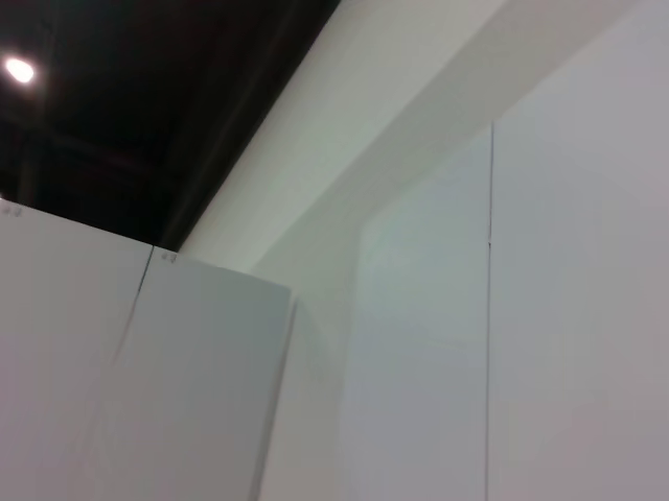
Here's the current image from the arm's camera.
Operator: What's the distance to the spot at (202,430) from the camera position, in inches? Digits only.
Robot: 44.8
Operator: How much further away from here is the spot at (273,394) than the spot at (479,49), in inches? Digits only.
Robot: 11.2
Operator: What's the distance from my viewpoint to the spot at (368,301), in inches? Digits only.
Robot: 39.8
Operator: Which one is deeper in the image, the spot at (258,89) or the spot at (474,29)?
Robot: spot at (258,89)
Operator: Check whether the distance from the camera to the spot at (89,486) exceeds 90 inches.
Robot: no
